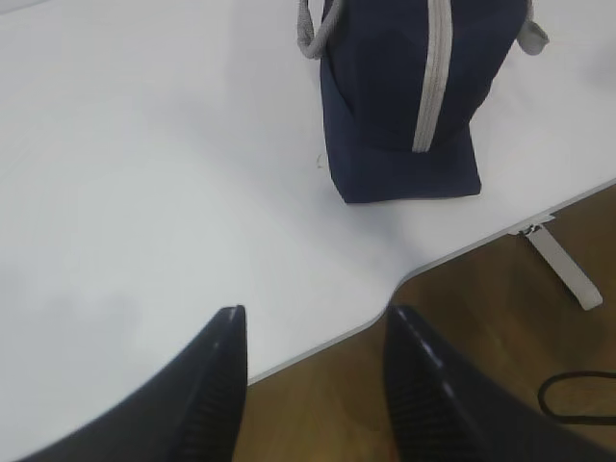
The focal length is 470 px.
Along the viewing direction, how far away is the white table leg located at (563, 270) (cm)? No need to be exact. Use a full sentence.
Looking through the camera, the white table leg located at (563, 270) is about 127cm away.

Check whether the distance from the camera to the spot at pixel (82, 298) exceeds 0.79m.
nope

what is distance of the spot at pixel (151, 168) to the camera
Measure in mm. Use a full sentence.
Along the camera's viewing axis, the spot at pixel (151, 168) is 515mm out.

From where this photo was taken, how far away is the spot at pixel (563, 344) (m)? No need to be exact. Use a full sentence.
The z-distance from the camera to the spot at pixel (563, 344) is 1.21m.

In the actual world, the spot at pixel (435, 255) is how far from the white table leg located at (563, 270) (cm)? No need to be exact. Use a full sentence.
The spot at pixel (435, 255) and the white table leg located at (563, 270) sit about 100cm from each other.

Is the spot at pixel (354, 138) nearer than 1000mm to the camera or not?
yep

